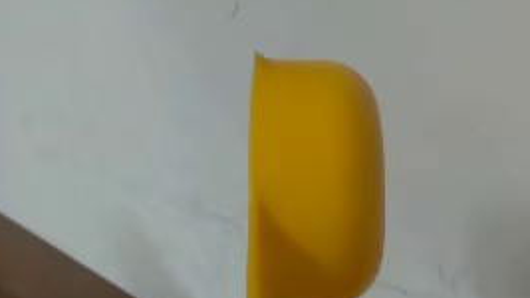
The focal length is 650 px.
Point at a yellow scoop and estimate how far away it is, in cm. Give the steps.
Position in the image: (316, 159)
Edges: (250, 221), (381, 224)
Apparent size = √((381 - 250)² + (224 - 221)²) = 131 px
Physical size ≈ 2.1 cm
Distance from the camera = focal length × physical size / apparent size = 650 × 2.1 / 131 = 10.4 cm
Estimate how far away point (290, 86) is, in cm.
10.5
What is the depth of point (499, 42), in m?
0.256
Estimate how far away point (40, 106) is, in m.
0.623
